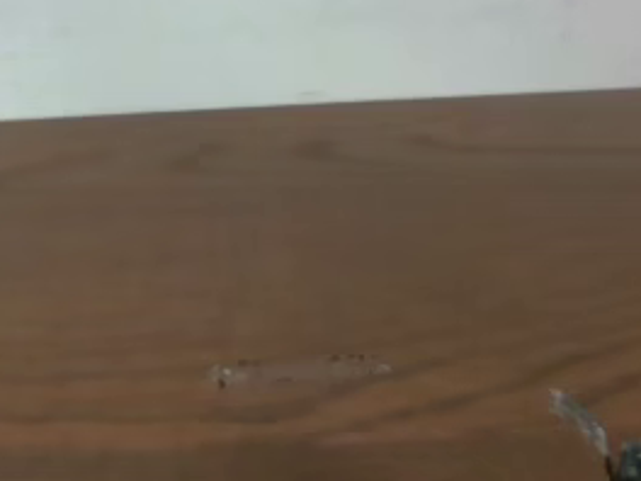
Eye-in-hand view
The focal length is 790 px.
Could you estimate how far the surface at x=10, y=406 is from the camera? approx. 0.328 m
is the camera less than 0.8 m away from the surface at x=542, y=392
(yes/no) yes
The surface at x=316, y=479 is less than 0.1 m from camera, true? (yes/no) no
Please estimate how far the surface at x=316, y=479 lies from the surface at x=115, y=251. approx. 0.194 m
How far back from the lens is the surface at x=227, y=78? approx. 0.599 m
